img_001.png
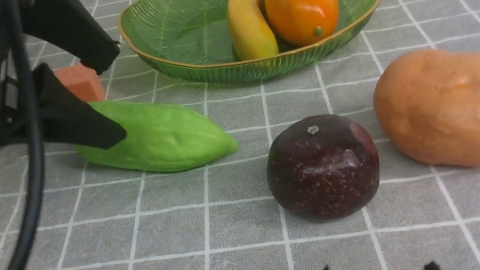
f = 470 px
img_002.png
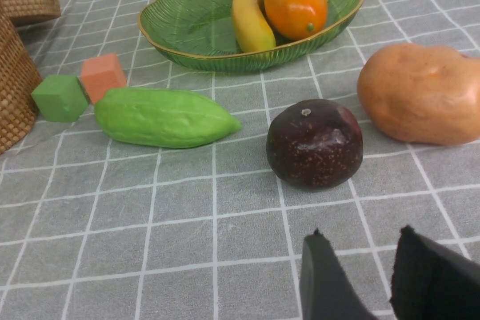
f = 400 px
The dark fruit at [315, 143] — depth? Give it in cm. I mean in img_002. 25.3cm.
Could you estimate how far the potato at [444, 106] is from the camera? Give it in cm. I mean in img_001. 26.2cm.
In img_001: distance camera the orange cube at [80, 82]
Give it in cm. 40.2cm.
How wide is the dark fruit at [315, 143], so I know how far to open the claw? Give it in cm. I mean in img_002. 6.2cm.
